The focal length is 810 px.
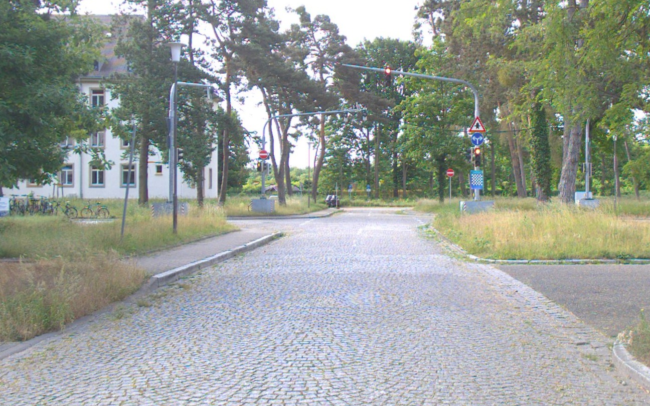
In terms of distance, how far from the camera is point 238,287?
1343cm

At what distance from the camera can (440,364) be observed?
7313 millimetres

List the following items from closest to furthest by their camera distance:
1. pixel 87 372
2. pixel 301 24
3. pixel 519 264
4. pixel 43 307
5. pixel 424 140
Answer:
pixel 87 372 → pixel 43 307 → pixel 519 264 → pixel 424 140 → pixel 301 24

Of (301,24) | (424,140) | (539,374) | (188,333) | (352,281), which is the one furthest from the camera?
(301,24)

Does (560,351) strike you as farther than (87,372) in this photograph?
Yes

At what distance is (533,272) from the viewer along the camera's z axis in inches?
616

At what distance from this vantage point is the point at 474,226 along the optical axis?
76.9ft

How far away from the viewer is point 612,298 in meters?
11.6

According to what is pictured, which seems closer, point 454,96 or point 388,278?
point 388,278

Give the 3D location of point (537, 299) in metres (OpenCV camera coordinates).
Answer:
(3.24, 1.41, 12.14)

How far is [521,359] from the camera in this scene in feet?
25.0

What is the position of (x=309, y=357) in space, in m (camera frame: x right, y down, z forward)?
(-0.14, 1.39, 7.69)

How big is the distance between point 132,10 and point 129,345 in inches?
2091

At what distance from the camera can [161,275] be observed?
1484cm

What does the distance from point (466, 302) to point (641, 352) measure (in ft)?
13.5

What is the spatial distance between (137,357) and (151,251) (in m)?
12.0

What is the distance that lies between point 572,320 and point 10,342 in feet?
22.1

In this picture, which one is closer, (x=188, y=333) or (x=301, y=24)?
(x=188, y=333)

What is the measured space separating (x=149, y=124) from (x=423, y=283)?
43835mm

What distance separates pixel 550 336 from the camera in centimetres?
903

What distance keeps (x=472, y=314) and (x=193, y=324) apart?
11.5 feet

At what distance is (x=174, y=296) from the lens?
41.4ft

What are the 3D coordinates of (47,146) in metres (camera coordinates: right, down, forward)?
(-4.31, -0.84, 13.02)
